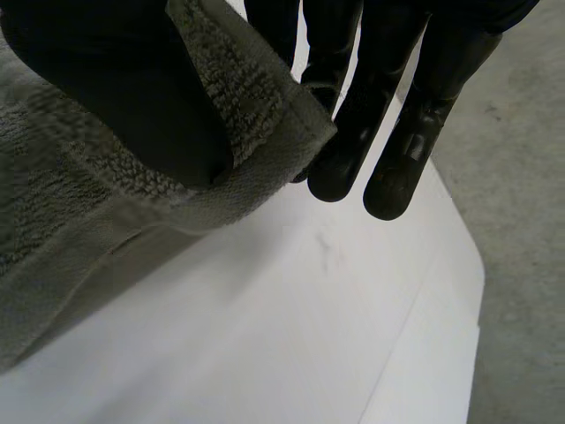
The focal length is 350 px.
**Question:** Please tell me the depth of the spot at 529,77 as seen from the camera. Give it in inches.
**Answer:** 18.6 inches

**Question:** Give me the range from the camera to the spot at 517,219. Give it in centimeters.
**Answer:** 54.4 centimeters

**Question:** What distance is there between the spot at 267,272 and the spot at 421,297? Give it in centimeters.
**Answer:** 22.0 centimeters

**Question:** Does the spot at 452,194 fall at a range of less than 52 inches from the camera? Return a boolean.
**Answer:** true

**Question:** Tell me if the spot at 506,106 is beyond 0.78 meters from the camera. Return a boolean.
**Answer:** false

